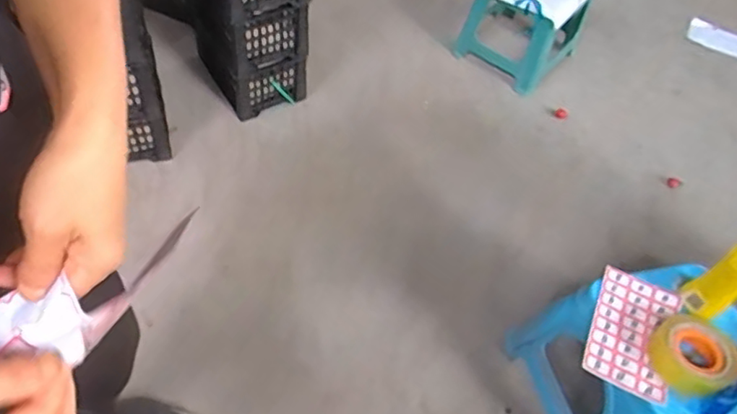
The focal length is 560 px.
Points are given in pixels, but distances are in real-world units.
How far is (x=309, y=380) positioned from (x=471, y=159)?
2.381 feet

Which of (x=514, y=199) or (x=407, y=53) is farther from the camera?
(x=407, y=53)

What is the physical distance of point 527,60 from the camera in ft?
5.274

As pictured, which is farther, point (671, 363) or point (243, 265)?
point (243, 265)

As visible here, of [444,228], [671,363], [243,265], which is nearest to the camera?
[671,363]

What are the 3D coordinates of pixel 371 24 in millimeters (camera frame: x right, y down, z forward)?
(6, -535, 1635)

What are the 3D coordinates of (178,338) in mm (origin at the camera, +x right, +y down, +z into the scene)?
(-374, 260, 1096)

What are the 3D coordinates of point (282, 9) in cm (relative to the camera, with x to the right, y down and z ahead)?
(-19.6, -45.1, 125.3)

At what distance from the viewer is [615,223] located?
134.1cm

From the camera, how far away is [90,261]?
0.974ft

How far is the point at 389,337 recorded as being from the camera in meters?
1.168

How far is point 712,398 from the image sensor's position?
85.9cm

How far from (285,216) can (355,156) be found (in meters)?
0.261

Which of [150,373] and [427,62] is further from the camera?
[427,62]

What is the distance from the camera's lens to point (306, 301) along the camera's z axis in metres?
1.184

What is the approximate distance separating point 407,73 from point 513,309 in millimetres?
746

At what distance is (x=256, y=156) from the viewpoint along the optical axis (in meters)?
1.413

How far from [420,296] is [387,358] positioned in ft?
0.547

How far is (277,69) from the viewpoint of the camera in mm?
1390

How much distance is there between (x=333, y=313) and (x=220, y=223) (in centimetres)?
32.9

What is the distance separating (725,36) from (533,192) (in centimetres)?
103.4

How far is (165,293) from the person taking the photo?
1122 millimetres

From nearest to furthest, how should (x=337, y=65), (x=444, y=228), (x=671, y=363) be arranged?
1. (x=671, y=363)
2. (x=444, y=228)
3. (x=337, y=65)
